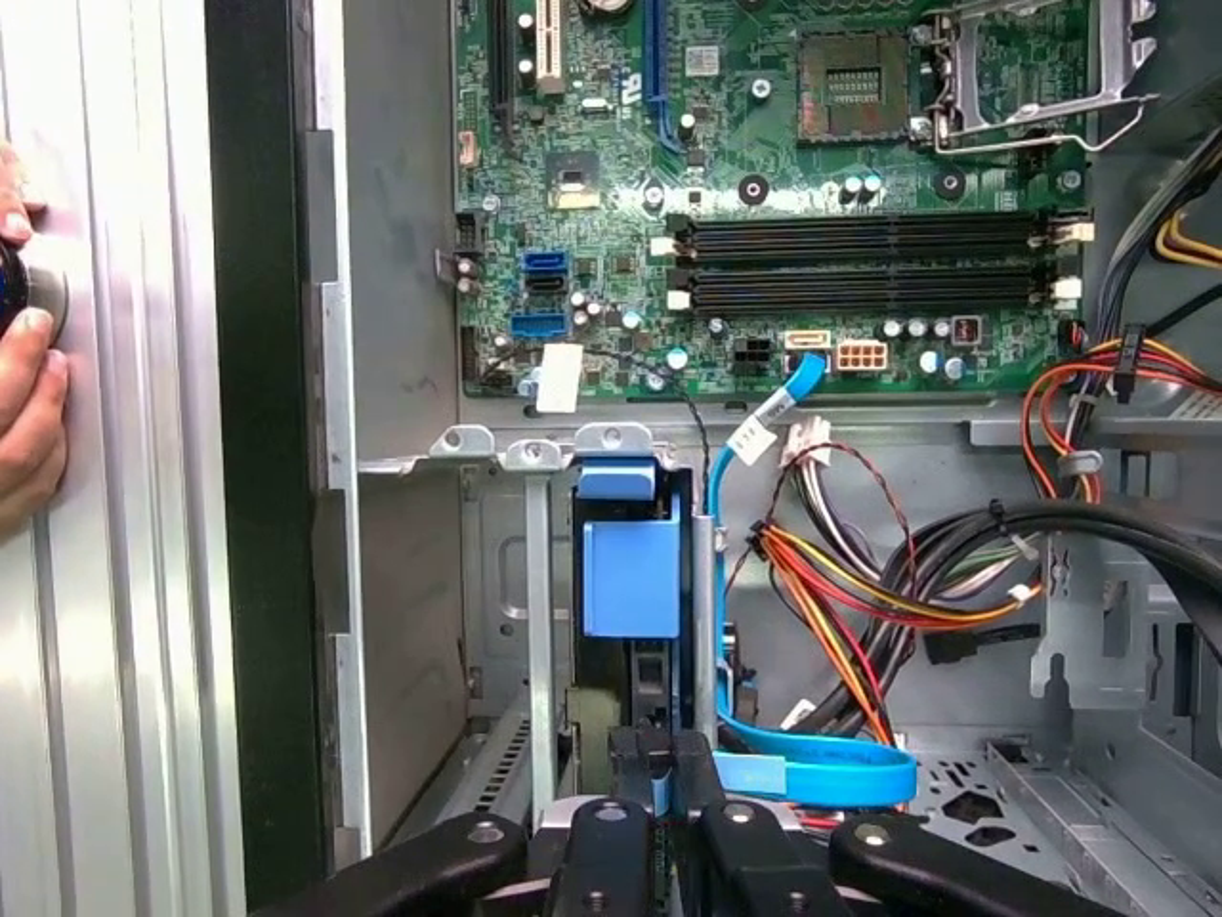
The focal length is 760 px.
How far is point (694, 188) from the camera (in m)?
0.299
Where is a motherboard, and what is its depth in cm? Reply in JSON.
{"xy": [711, 191], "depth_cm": 29.8}
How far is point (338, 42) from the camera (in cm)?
15.8
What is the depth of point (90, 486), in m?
0.350
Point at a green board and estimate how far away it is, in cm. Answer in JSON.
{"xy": [722, 48], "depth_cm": 29.5}
